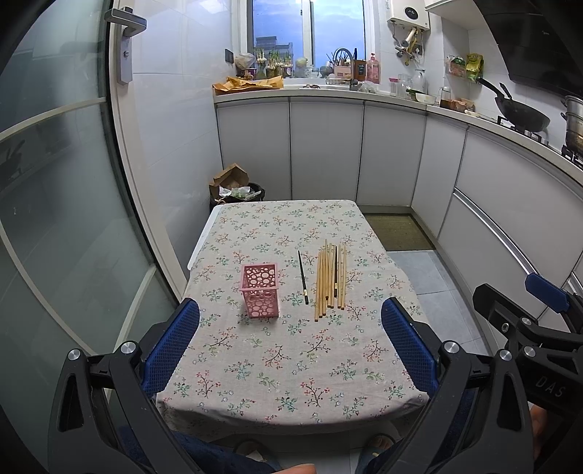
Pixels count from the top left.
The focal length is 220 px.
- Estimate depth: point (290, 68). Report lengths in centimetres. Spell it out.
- One hundred thirty-five centimetres.
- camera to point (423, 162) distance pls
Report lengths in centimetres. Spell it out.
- One hundred fourteen centimetres.
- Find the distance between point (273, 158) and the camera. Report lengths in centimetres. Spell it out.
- One hundred twenty-one centimetres.
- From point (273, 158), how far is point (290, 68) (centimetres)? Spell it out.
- Eighty-five centimetres.
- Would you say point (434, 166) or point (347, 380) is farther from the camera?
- Point (434, 166).
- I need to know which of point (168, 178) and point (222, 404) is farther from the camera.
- Point (168, 178).
